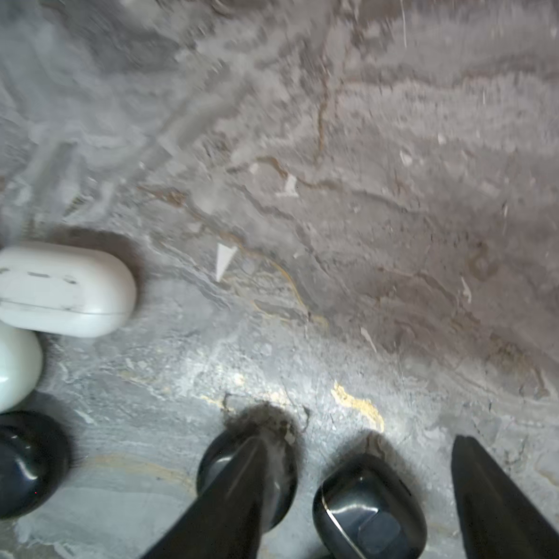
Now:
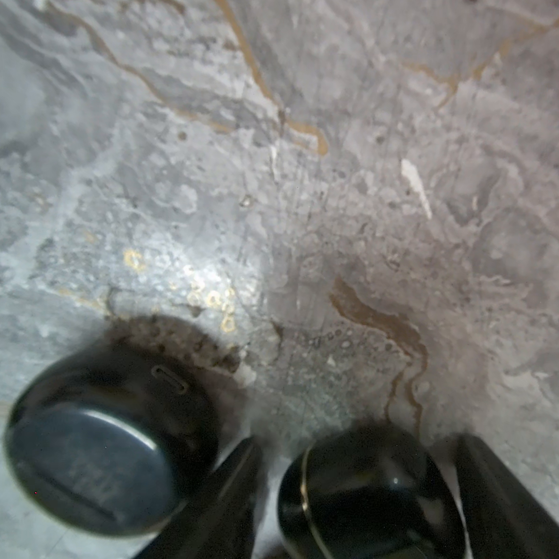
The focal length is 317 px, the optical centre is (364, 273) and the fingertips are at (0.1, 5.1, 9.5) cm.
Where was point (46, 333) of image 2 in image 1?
[189, 420]
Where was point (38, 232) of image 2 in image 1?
[197, 368]
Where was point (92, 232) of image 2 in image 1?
[222, 367]
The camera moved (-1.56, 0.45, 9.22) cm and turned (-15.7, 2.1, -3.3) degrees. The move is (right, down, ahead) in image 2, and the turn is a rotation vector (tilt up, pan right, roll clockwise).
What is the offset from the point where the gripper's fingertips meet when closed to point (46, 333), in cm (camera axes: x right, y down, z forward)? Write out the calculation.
Same point in image 1: (189, 420)
Lens distortion: small
Without the rotation = (189, 420) rotated by (15.7, -2.1, 3.3) degrees = (183, 316)
Parallax in x = 183 - 46 = 137 px
Pixels from centre = 183 - 364 = -181 px
Depth = (focal length * move right - pixels from centre * move ahead) / parallax = (317 * (-1.56) - (-181) * 9.22) / 137 = (-494.52 - (-1668.82)) / 137 = 1174.3 / 137 = 8.6 cm
Right of the camera = (x - centre x) * depth / focal length = (46 - 364) * 8.6 / 317 = -8.6 cm
Down from the camera = (y - centre y) * depth / focal length = (333 - 273) * 8.6 / 317 = 1.6 cm
Offset = (right, down, depth) - fingertips = (-8.6, 1.6, 8.6) - (0.1, 5.1, 9.5) = (-8.7, -3.5, -0.9) cm
Is that point where the fingertips would close? no
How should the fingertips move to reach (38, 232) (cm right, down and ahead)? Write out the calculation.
Same point in image 1: (197, 368)
Lens distortion: small
Without the rotation = (197, 368) rotated by (15.7, -2.1, 3.3) degrees = (186, 270)
Parallax in x = 186 - 38 = 148 px
Pixels from centre = 186 - 364 = -178 px
Depth = (focal length * move right - pixels from centre * move ahead) / parallax = (317 * (-1.56) - (-178) * 9.22) / 148 = (-494.52 - (-1641.16)) / 148 = 1146.64 / 148 = 7.7 cm
Right of the camera = (x - centre x) * depth / focal length = (38 - 364) * 7.7 / 317 = -7.9 cm
Down from the camera = (y - centre y) * depth / focal length = (232 - 273) * 7.7 / 317 = -1.0 cm
Offset = (right, down, depth) - fingertips = (-7.9, -1.0, 7.7) - (0.1, 5.1, 9.5) = (-8.0, -6.1, -1.8) cm
Is that point where the fingertips would close? no
